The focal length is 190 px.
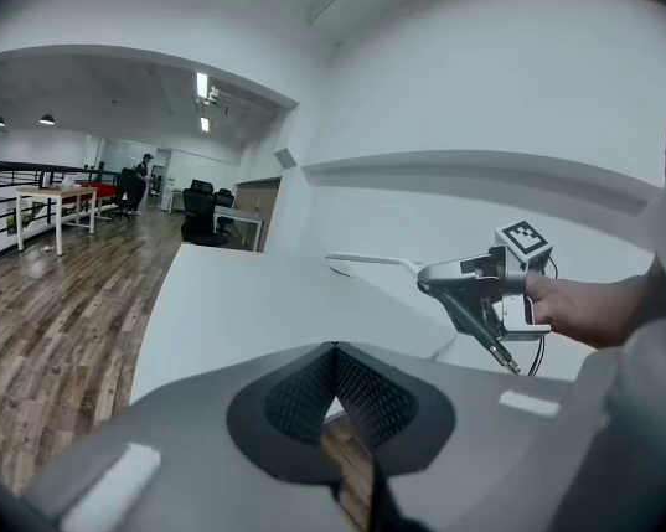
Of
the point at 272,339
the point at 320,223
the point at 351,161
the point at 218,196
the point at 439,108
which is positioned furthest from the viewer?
the point at 218,196

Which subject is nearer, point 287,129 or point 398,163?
point 398,163

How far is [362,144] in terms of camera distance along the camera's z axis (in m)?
1.062

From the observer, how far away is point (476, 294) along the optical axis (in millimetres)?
213

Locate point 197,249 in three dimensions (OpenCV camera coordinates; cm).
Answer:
(-71.2, -7.7, 86.4)

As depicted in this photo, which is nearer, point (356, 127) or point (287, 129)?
point (356, 127)

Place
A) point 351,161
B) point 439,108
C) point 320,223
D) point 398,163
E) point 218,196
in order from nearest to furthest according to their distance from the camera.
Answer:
point 439,108, point 398,163, point 351,161, point 320,223, point 218,196

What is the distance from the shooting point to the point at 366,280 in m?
1.188

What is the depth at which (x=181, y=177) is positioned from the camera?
4165mm

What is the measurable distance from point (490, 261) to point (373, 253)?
3.159 ft

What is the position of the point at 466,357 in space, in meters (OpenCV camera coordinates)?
(0.590, 0.418, 0.686)

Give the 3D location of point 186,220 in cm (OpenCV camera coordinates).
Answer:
(-188.4, -56.4, 201.3)

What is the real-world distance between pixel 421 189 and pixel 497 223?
1.454ft

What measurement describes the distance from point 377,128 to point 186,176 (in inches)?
227.94

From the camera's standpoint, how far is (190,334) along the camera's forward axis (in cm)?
36.8

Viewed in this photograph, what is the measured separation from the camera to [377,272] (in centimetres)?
112.9

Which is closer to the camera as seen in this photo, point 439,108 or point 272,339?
point 272,339

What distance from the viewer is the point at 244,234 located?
162.70 inches

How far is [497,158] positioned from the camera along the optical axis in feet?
1.734

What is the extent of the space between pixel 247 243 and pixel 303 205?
2.540m

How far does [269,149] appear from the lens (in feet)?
9.869

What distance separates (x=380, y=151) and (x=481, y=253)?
760 millimetres

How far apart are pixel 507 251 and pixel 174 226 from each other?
17.697 ft
